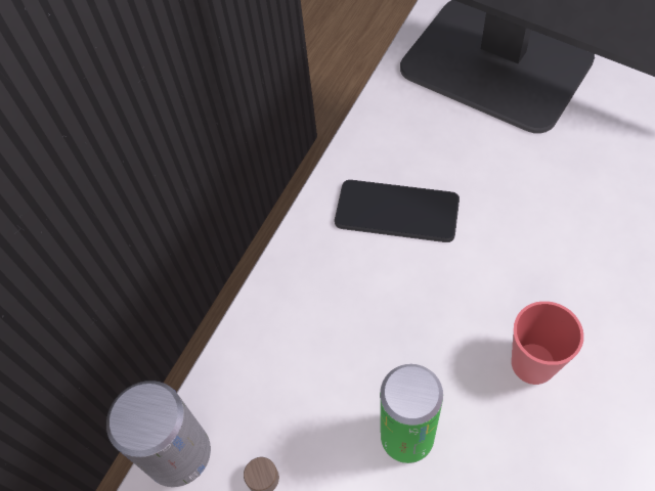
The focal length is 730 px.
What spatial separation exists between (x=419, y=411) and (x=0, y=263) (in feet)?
2.108

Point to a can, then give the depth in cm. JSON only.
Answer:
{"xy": [159, 434], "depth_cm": 61.4}

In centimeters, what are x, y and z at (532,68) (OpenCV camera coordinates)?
(26.8, -23.2, 94.3)

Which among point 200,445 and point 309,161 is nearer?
point 200,445

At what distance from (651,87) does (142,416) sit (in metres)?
0.738

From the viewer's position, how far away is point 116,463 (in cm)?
149.0

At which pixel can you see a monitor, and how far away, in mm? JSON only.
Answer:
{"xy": [556, 69], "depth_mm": 940}

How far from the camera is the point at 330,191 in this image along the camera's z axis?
0.876 meters

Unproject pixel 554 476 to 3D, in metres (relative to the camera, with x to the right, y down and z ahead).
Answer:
(0.217, 0.221, 0.690)

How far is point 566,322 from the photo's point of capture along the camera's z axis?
2.297ft

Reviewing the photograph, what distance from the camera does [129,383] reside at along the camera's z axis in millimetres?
1431

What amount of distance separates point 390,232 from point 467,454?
261mm

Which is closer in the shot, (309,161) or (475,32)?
(475,32)

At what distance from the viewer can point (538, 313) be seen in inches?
27.90

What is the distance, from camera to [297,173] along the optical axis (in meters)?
1.833

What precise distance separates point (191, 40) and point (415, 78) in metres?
0.432

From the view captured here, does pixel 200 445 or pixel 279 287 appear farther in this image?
pixel 279 287

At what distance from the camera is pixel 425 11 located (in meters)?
1.023

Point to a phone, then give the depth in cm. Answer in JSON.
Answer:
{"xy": [397, 211], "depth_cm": 84.6}

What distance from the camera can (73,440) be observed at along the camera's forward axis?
1.313 metres
